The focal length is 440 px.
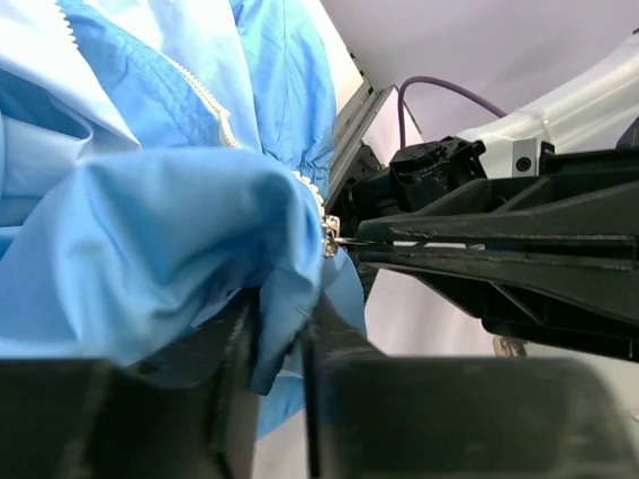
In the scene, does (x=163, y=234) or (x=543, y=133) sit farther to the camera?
(x=543, y=133)

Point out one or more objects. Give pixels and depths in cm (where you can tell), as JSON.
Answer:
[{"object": "hem fabric", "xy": [172, 234], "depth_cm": 10.7}, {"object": "pale zipper strip", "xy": [205, 90]}, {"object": "small metal zipper slider", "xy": [332, 234]}]

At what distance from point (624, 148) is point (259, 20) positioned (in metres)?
0.33

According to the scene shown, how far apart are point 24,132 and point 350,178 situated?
38.3 cm

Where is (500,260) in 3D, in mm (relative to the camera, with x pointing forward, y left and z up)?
(124, -50, -6)

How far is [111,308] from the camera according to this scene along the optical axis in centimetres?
10.2

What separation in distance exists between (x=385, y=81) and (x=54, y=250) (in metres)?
0.68

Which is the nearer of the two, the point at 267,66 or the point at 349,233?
the point at 267,66

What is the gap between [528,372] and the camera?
0.04 meters

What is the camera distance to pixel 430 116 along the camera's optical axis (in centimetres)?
72.9

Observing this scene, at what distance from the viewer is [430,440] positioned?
3.6 centimetres

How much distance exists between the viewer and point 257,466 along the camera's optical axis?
322 millimetres

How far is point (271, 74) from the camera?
39.8 cm

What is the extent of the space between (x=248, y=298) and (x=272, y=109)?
1.000 ft

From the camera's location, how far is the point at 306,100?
43.8 centimetres

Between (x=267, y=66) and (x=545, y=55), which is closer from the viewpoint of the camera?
(x=267, y=66)

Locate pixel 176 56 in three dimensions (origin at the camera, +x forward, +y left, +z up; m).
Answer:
(0.320, 0.106, 0.135)

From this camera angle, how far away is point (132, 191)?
4.06 inches
